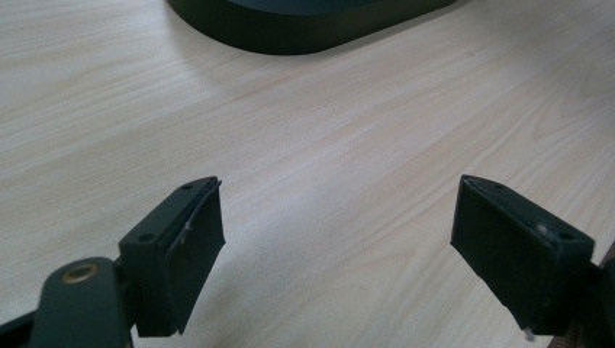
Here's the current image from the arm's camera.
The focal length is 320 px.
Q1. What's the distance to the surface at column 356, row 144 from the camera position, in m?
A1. 0.181 m or so.

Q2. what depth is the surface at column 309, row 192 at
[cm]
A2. Roughly 16.0 cm from the viewpoint.

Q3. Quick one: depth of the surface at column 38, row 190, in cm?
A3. That's 13.3 cm.

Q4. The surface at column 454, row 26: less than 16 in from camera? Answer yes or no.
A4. yes

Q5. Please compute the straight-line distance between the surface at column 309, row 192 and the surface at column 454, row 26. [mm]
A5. My estimate is 207 mm.

